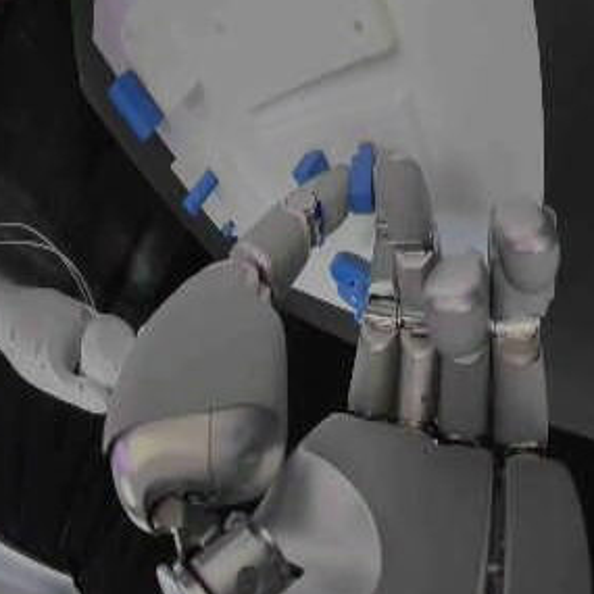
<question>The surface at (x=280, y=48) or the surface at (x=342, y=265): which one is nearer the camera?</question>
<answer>the surface at (x=280, y=48)</answer>
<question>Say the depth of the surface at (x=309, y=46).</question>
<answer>around 4.0 inches</answer>
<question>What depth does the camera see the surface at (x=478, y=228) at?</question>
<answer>around 4.9 inches</answer>
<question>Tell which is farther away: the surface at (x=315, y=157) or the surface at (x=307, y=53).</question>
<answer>the surface at (x=315, y=157)</answer>
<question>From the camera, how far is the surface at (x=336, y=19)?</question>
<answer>around 3.3 inches</answer>
